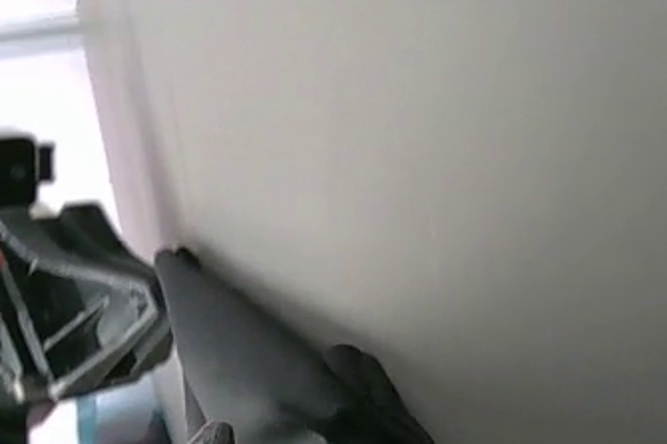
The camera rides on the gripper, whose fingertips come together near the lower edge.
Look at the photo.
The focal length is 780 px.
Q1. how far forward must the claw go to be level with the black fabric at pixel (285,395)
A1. 0.02 metres

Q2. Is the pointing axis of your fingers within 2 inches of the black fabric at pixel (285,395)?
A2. yes

